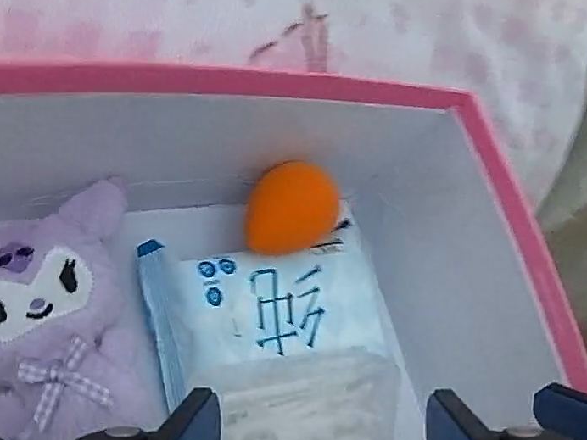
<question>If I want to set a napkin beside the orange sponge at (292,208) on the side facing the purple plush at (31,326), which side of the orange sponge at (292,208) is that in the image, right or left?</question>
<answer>left</answer>
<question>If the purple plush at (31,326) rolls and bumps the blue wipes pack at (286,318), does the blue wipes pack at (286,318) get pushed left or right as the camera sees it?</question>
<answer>right</answer>
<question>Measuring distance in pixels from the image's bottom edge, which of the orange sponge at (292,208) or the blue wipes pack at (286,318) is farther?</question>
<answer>the orange sponge</answer>
